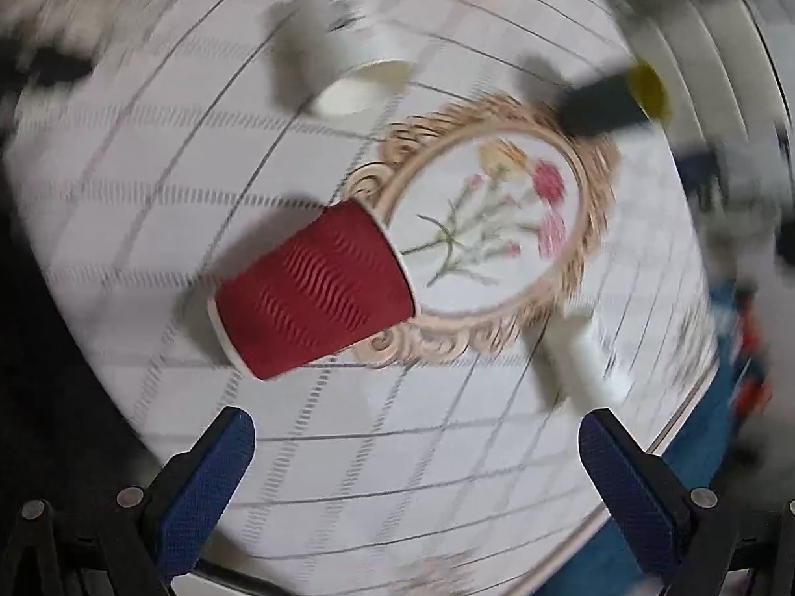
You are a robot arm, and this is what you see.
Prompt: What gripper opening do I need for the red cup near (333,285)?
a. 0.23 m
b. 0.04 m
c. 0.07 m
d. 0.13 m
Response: c

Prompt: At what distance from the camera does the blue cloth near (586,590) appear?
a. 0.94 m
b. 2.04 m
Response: a

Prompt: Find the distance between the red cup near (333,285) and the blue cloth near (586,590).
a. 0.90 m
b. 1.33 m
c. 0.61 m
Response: b

